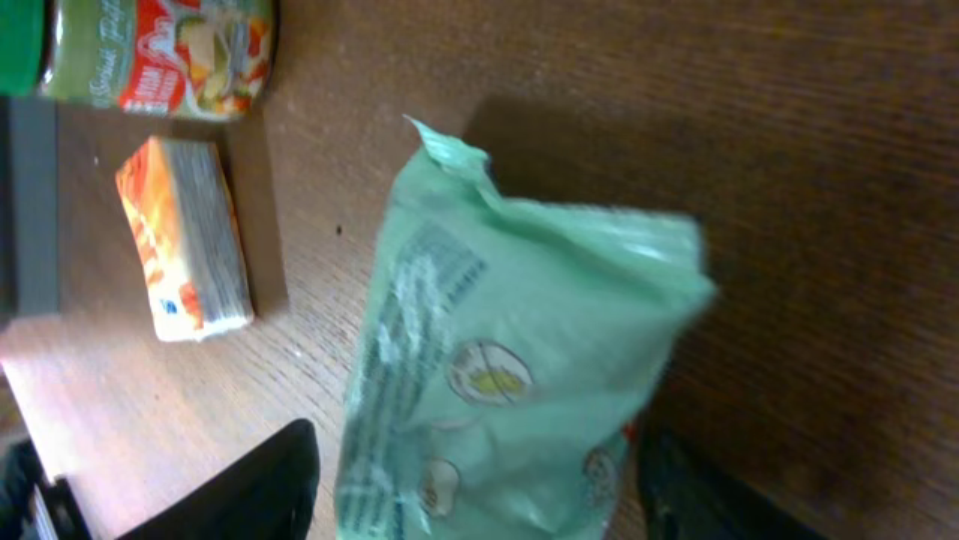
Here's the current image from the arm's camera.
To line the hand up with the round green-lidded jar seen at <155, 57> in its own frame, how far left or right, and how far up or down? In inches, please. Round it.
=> 4 in left / 3 in up
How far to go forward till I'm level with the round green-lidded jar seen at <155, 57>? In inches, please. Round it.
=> 3 in
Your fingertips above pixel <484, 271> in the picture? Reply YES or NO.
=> NO
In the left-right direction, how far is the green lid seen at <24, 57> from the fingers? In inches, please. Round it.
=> 5 in left
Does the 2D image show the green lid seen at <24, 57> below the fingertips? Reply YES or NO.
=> NO
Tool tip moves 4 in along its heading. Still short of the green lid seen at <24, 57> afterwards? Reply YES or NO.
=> NO
